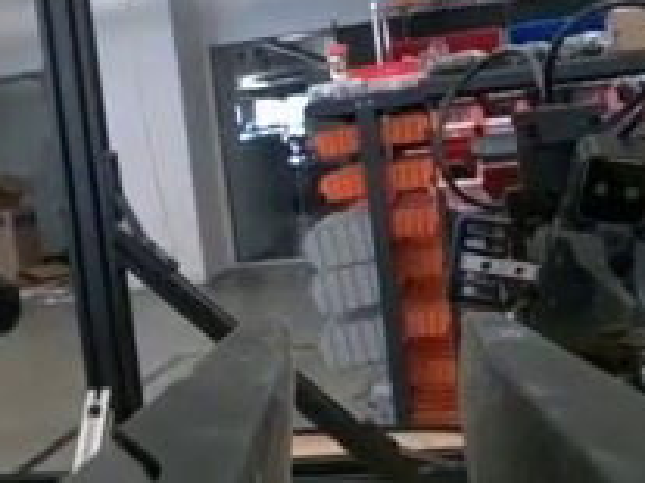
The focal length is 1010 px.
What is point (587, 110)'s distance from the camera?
684 mm

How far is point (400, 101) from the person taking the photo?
112.32 inches

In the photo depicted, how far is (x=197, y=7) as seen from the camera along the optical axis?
5.146 meters

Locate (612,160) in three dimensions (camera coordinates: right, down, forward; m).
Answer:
(0.174, -0.049, 0.616)

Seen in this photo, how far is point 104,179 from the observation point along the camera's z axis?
2.571ft

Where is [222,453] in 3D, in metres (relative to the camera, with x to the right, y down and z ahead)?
(-0.007, 0.015, 0.073)

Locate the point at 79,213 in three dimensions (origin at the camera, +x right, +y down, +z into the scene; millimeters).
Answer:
(-190, -22, 778)

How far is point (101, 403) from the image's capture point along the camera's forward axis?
2.608ft

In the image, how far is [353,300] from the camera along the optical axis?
295.4 centimetres

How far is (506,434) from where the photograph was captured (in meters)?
0.091

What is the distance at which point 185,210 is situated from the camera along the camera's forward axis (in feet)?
17.004

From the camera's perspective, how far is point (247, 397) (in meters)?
0.084
